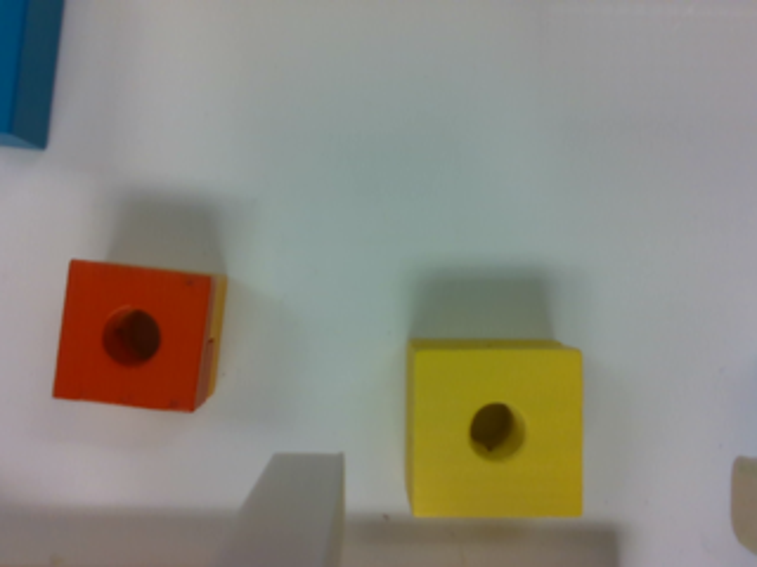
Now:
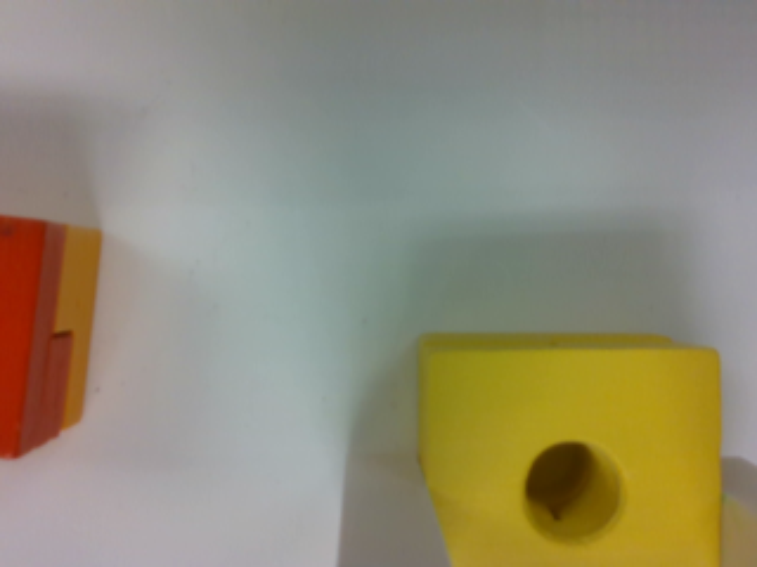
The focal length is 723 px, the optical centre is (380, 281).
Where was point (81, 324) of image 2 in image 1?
[217, 334]
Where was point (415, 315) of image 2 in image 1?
[421, 329]
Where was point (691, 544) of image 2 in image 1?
[578, 463]
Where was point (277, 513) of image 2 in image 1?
[334, 453]
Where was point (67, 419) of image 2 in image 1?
[209, 391]
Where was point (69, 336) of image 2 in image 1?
[213, 341]
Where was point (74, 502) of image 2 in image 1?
[209, 444]
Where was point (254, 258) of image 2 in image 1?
[320, 293]
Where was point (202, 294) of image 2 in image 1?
[288, 315]
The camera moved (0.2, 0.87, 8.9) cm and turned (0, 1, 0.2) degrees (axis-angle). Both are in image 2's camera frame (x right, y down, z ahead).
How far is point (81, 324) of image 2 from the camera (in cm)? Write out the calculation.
Same point in image 1: (217, 334)
Lens distortion: small
Corrected for the turn = (217, 334) rotated by (0, -1, -0.2) degrees = (204, 335)
Shift in x = 204 − 81 = 123 px
Pixels from centre = 204 − 380 = -176 px
Depth = (focal length × move right − pixels from centre × move ahead) / shift = (723 × 0.2 − (-176) × 8.9) / 123 = (144.6 − (-1566.4)) / 123 = 1711 / 123 = 13.9 cm
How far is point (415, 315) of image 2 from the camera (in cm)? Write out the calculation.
Same point in image 1: (421, 329)
Lens distortion: small
Corrected for the turn = (421, 329) rotated by (0, -1, -0.2) degrees = (409, 329)
Shift in y = 329 − 315 = 14 px
Pixels from centre = 329 − 281 = 48 px
Depth = (focal length × move down − pixels from centre × move ahead) / shift = (723 × 0.87 − 48 × 8.9) / 14 = (629.01 − 427.2) / 14 = 201.81 / 14 = 14.4 cm
